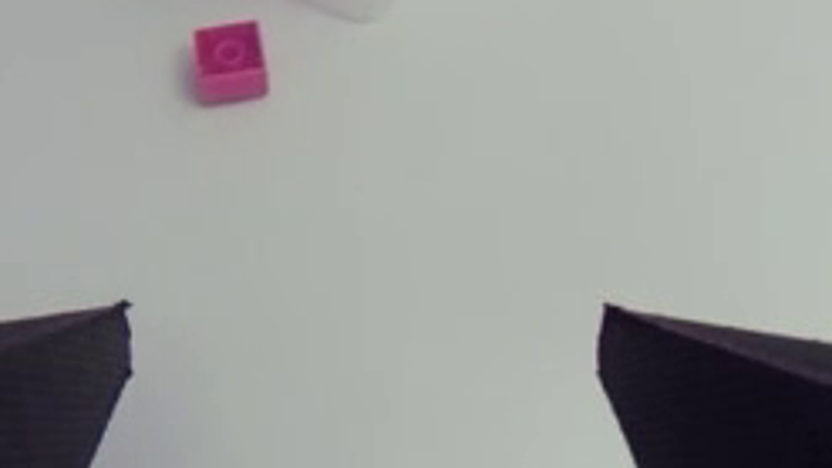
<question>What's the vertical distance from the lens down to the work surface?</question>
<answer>296 mm</answer>
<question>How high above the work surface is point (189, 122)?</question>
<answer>0 mm</answer>
